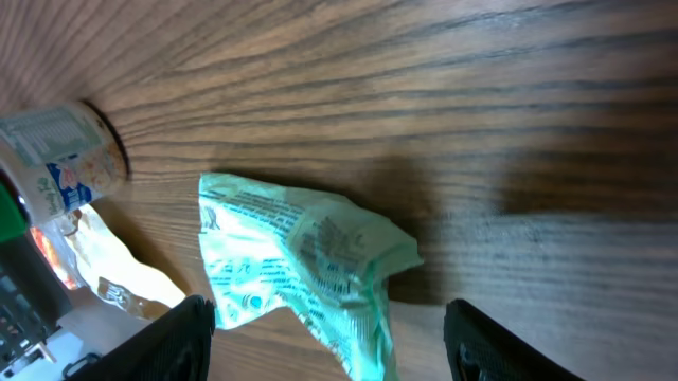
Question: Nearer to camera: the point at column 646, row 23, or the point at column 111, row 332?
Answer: the point at column 646, row 23

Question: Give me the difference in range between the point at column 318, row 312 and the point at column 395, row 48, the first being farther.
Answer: 2.5 centimeters

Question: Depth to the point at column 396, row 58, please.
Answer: 10.3 centimeters

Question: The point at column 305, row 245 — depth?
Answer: 11.6 centimeters

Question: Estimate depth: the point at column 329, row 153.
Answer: 13.4 centimeters

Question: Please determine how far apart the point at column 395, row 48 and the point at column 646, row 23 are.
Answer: 5.7 centimeters

